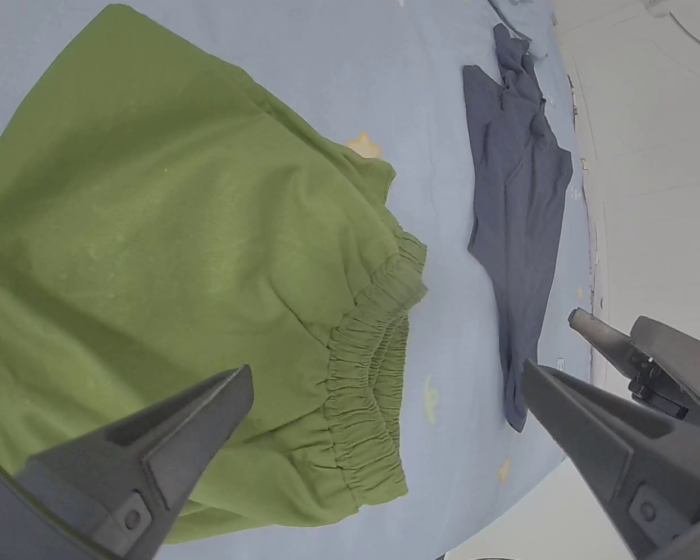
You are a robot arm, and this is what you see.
- How far back from the lens is point <408, 31>? Answer in centimeters.
- 26.0 centimeters
- Please determine whether point <646, 160> is closer to the camera than point <419, 315>. Yes or no?
- No
- I need to know which is nearer the camera, point <424, 72> or point <282, 124>.
- Point <282, 124>
- How far apart, point to point, are point <229, 253> and point <413, 2>? Answer in centimeters.
- 39.0 centimeters
- Report the depth value at point <413, 2>. Answer in centimeters.
- 26.6 centimeters
- Compute the norm of the vector from point <282, 124> to point <646, 160>. Answer in centimeters.
- 89.7 centimeters
- distance camera point <229, 253>
Answer in centimeters.
- 14.8 centimeters
